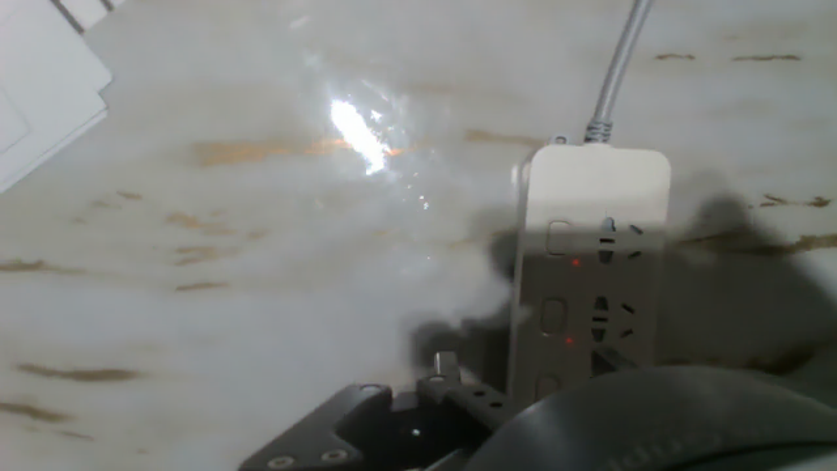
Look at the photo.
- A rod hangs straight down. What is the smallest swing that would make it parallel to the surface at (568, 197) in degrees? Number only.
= 89
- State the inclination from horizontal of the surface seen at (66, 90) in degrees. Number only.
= 0
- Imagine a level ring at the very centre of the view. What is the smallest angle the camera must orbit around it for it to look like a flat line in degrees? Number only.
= 86
